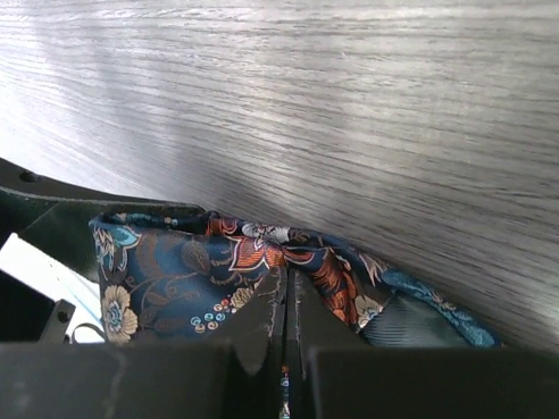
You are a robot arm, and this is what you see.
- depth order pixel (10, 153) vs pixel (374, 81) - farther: pixel (10, 153)
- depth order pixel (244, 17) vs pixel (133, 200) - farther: pixel (133, 200)
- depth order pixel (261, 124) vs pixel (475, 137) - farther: pixel (261, 124)
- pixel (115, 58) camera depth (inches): 7.7
